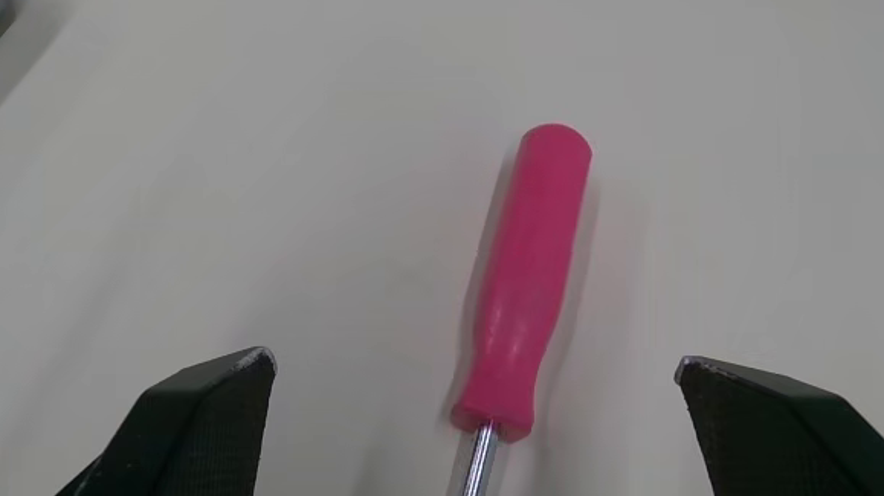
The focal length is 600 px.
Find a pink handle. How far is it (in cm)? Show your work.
Location: (522, 287)
Edge pixels: (486, 271), (563, 290)
Size in pixels = √((563 - 486)² + (290 - 271)²) = 79 px
True size ≈ 2.0 cm
Distance = focal length × true size / size in pixels = 600 × 2.0 / 79 = 15.2 cm
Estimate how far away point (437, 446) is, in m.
0.140
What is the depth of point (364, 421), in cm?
14.1
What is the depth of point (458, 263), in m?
0.161
